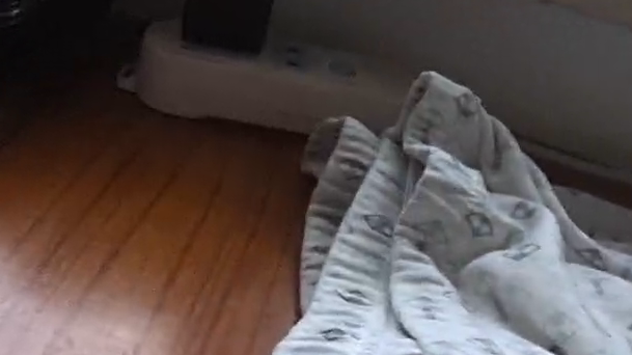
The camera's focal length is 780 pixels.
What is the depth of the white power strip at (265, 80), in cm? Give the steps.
True span ≈ 3.1 cm
Opposite edges: (257, 126), (271, 52)
Apparent span = √((271 - 257)² + (126 - 52)²) = 75 px
Distance from the camera = focal length × true span / apparent span = 780 × 3.1 / 75 = 32.2 cm
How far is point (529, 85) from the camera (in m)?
0.356
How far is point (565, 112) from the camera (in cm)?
36.2
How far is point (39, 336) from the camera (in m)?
0.186
